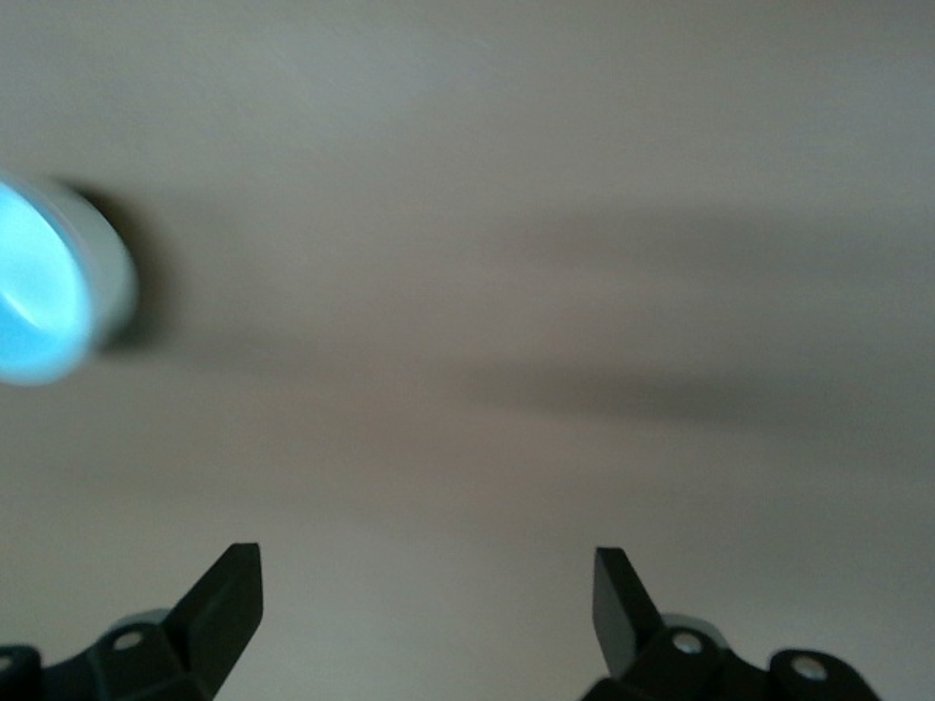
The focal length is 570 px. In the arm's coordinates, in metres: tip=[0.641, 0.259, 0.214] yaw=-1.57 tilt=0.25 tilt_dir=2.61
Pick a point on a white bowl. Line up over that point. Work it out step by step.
White bowl: at (92, 291)
Spot straight below the gripper: (493, 336)
Offset right in the picture ≈ -0.237 m
Offset up in the picture ≈ 0.038 m
Picture right, in the arm's axes = (cos(yaw), sin(yaw)) = (cos(-1.57), sin(-1.57)) = (0.001, -1.000)
Picture up, in the arm's axes = (-sin(yaw), cos(yaw)) = (1.000, 0.001)
Move = offset right × picture right + offset up × picture up = -0.237 × (0.001, -1.000) + 0.038 × (1.000, 0.001) = (0.038, 0.237) m
Target = tip + move = (0.641, 0.259) + (0.038, 0.237) = (0.679, 0.496) m
Length of the move = √(0.038² + 0.237²) = 0.240 m
Already lined up (within 0.02 m)? 0.240 ≥ 0.02, so no
